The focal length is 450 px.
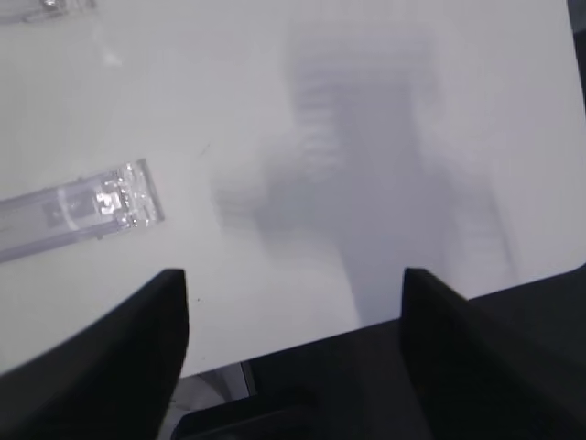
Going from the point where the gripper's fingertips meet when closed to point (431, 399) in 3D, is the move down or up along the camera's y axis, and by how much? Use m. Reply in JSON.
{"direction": "down", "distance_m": 0.018}

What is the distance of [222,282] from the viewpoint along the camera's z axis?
10.55 inches

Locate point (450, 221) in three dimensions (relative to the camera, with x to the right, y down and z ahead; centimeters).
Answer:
(9.6, 1.0, 28.0)

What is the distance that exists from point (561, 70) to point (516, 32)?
0.037 m

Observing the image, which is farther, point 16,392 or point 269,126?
point 269,126

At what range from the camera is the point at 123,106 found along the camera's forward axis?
0.250 meters

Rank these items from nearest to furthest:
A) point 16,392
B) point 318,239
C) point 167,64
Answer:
point 16,392 → point 167,64 → point 318,239

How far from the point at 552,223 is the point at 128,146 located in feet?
0.867

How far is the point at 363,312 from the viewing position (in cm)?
28.0

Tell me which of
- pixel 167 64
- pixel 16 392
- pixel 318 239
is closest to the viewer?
pixel 16 392

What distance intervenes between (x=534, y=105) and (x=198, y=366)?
25.9 cm

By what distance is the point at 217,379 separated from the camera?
11.53 inches

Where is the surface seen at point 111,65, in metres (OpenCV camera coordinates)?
(-0.101, -0.077, 0.247)

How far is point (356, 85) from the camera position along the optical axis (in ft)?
0.864

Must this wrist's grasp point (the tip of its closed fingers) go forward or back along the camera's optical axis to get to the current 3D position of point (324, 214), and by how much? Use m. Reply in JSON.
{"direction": "forward", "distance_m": 0.148}

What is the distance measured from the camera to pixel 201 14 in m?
0.249

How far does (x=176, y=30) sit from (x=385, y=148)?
137 mm

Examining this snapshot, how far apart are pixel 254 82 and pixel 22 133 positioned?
0.129 metres

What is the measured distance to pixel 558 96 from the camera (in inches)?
10.90

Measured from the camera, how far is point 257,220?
26.6 cm

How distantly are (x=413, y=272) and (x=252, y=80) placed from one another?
0.578 feet

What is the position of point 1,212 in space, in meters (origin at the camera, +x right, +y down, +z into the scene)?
(-0.162, 0.003, 0.248)

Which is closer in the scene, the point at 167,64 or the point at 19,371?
the point at 19,371

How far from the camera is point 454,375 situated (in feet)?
0.289

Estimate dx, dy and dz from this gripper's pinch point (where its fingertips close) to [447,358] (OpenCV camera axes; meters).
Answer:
(0.031, 0.006, -0.031)

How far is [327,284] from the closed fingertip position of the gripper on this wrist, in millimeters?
156

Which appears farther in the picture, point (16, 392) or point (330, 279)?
point (330, 279)
